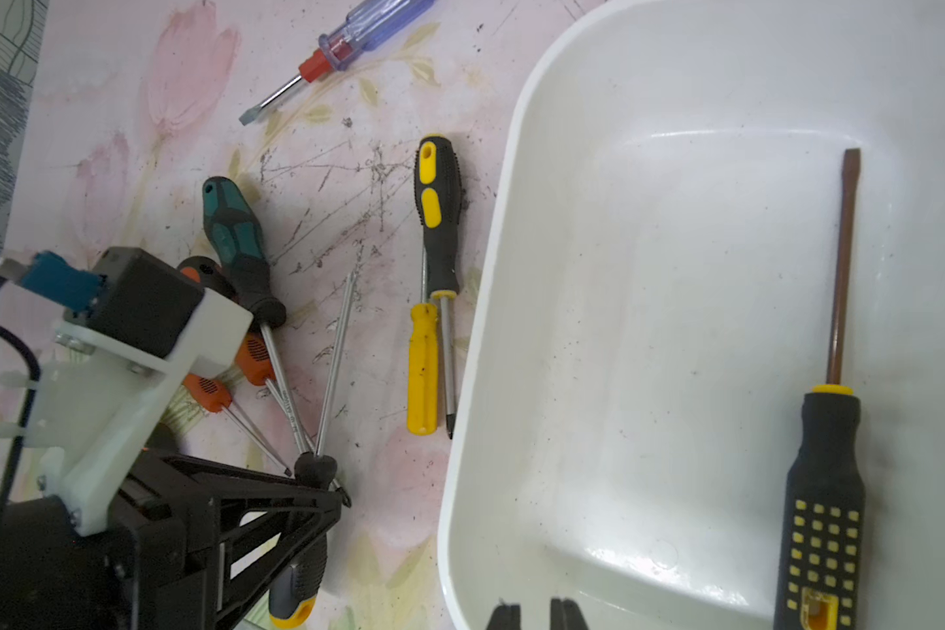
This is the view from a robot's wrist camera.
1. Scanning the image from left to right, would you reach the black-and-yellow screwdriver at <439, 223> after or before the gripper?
Before.
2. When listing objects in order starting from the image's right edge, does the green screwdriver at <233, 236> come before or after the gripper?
After.
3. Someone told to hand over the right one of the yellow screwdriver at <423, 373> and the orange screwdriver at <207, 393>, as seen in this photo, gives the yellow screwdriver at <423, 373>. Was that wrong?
No.
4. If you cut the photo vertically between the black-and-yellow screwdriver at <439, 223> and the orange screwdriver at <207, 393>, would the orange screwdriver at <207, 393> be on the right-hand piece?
No.
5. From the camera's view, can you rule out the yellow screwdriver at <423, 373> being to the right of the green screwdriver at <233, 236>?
No.
